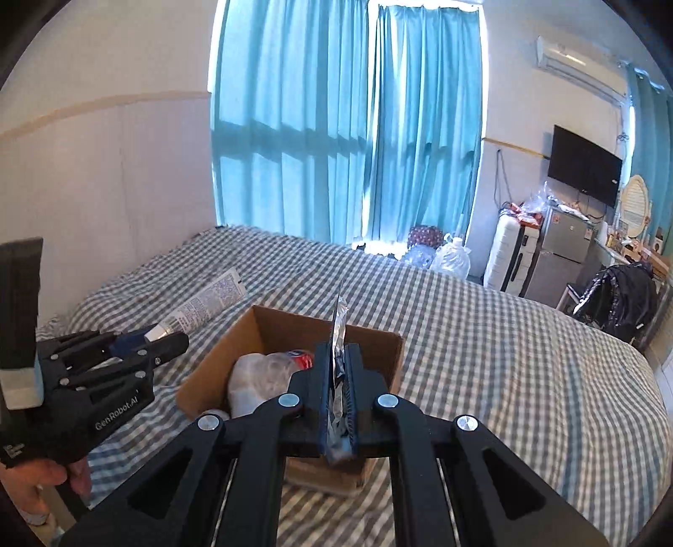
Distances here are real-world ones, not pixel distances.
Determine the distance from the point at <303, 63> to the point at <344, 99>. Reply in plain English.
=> Between the point at <303, 63> and the point at <344, 99>, the distance is 0.495 m.
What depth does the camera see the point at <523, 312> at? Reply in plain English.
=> Judging by eye, the point at <523, 312> is 0.445 m from the camera.
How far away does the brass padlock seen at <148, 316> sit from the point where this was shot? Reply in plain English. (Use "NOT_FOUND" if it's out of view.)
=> NOT_FOUND
